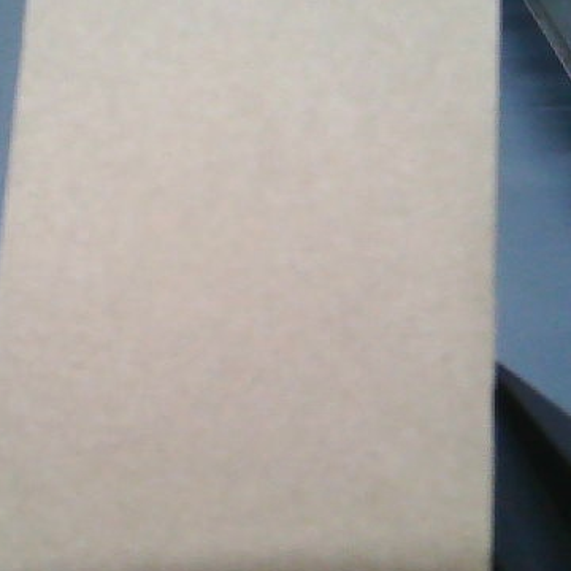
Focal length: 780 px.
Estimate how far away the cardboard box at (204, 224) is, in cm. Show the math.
True size ≈ 4.9 cm
Edge pixels: (4, 222), (494, 228)
Size in the image = √((494 - 4)² + (228 - 222)²) = 490 px
Depth = focal length · true size / size in the image = 780 · 4.9 / 490 = 7.8 cm
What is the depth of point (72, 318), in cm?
7.8
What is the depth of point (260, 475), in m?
0.07
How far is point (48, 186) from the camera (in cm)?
8.0
